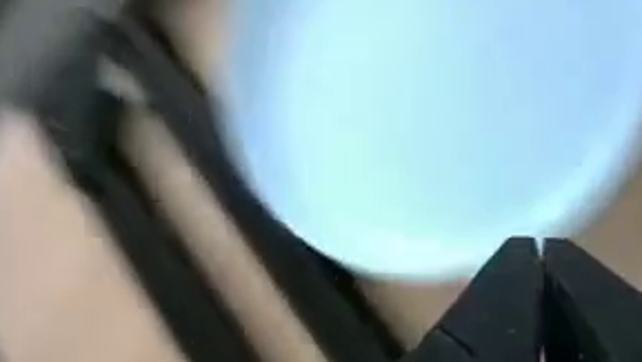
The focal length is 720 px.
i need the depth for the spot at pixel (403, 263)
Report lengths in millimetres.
Its depth is about 265 millimetres.
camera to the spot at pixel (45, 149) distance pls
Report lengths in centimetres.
Looks like 38.6 centimetres.
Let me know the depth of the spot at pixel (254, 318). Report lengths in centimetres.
Approximately 31.8 centimetres.
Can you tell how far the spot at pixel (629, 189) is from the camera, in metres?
About 0.239 metres.
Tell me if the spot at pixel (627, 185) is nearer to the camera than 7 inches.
no
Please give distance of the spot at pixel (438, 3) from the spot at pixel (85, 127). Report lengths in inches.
7.2 inches
